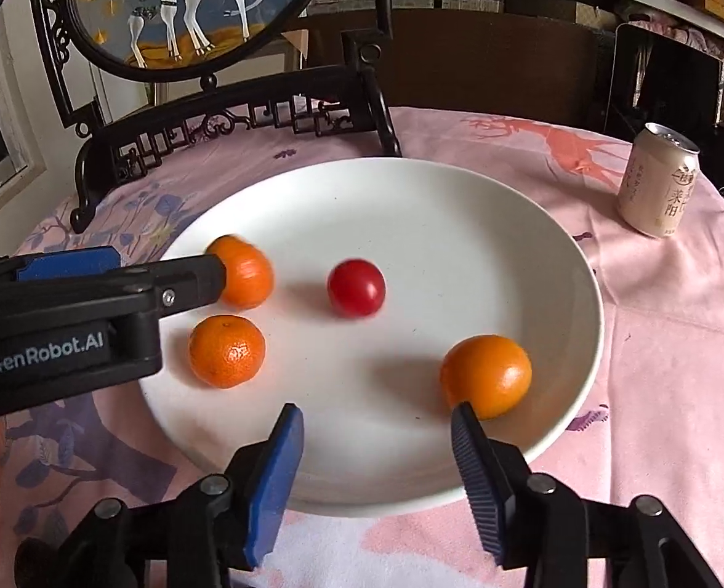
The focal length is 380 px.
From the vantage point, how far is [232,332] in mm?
169

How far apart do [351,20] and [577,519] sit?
1181 mm

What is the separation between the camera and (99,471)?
152 mm

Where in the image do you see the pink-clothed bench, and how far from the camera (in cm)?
(692,407), 14.3 cm

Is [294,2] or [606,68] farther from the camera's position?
[606,68]

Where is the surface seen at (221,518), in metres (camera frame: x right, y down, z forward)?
(-0.030, 0.046, 0.065)

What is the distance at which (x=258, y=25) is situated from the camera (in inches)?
12.42

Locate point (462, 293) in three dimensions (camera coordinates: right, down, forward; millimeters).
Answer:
(59, -1, 218)

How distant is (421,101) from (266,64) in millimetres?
492

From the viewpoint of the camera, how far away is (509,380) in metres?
0.143

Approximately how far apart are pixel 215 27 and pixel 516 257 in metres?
0.372

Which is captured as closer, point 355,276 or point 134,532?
point 134,532

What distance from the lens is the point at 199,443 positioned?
0.448 ft

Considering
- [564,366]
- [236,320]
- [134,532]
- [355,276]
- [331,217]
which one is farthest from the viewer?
[331,217]

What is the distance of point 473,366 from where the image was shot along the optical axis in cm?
14.7

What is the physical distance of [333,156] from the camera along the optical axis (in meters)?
0.379

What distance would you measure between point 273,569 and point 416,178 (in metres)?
0.266

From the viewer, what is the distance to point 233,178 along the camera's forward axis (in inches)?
14.63
